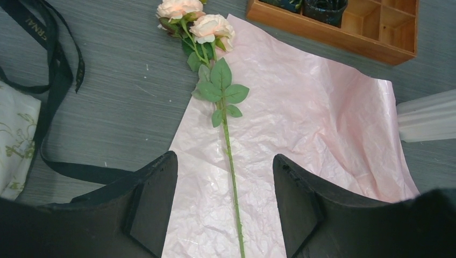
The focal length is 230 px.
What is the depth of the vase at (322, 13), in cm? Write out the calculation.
Physical span ≈ 7.0 cm
Edges: (303, 13), (342, 13)
Apparent span = 342 - 303 = 39 px
Distance = focal length × physical span / apparent span = 230 × 7.0 / 39 = 41.3 cm
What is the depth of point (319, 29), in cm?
42.4
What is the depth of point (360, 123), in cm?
38.6
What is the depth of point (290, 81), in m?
0.434
